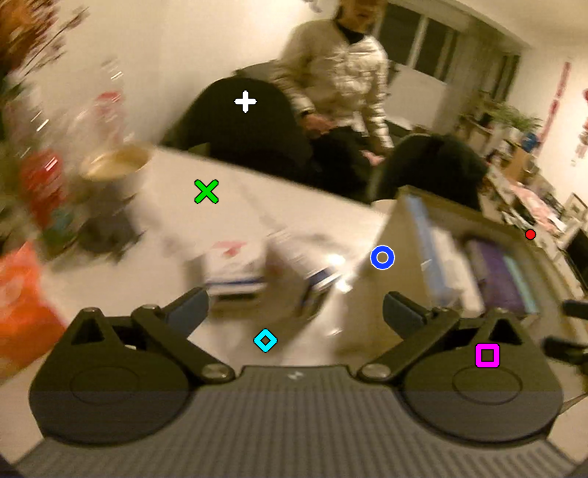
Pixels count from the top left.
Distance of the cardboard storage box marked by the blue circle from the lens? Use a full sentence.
From where the picture was taken, the cardboard storage box marked by the blue circle is about 343 millimetres away.

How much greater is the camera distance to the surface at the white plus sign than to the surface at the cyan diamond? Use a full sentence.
The distance from the camera to the surface at the white plus sign exceeds that to the surface at the cyan diamond by 590 millimetres.

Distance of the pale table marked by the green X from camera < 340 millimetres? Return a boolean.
false

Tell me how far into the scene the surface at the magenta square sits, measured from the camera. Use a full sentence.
The camera depth at the surface at the magenta square is 56 millimetres.

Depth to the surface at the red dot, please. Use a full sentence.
From where the picture was taken, the surface at the red dot is about 1910 millimetres away.

